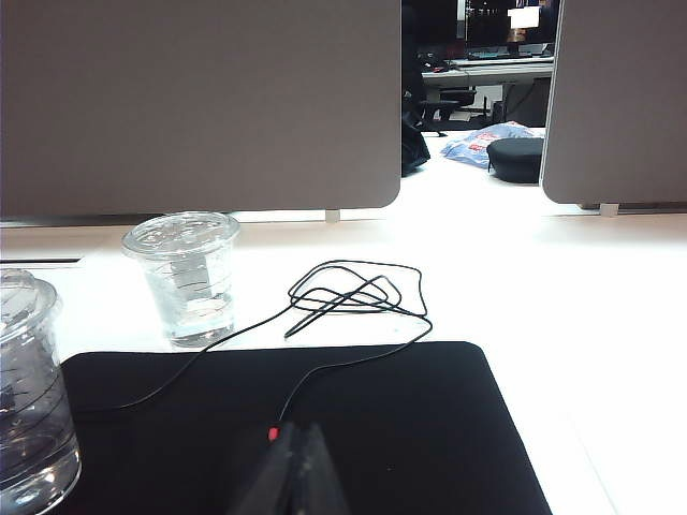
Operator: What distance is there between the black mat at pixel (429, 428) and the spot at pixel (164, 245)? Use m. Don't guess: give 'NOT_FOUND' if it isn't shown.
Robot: 0.247 meters
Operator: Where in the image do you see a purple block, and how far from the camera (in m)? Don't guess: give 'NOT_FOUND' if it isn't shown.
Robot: NOT_FOUND
